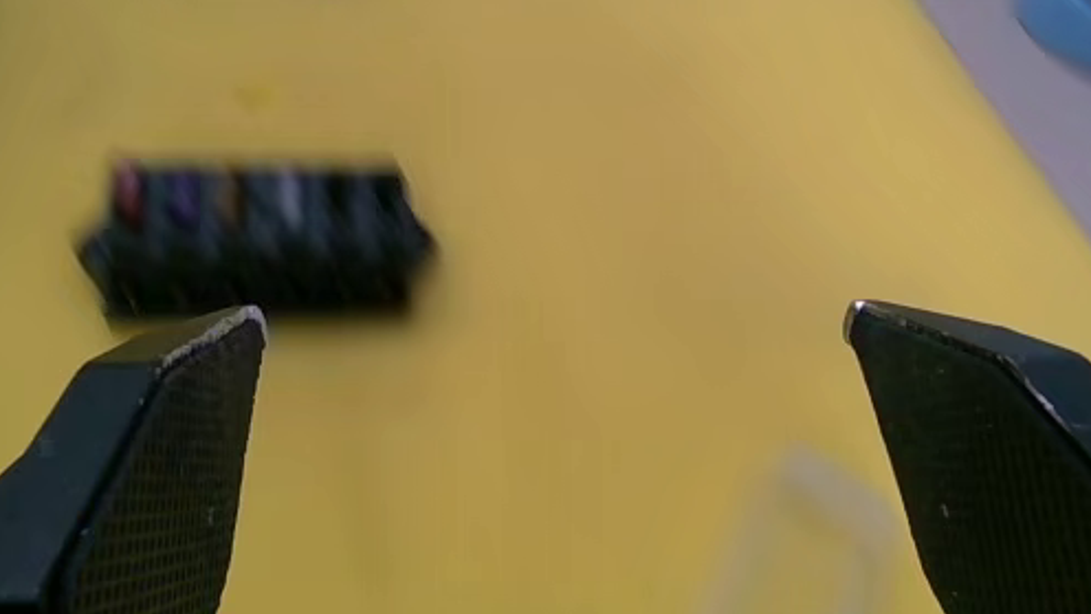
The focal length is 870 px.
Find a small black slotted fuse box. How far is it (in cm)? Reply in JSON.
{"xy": [196, 240], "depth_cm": 24.2}
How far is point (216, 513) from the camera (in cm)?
8.6
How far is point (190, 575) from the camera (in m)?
0.078
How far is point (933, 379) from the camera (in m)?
0.086
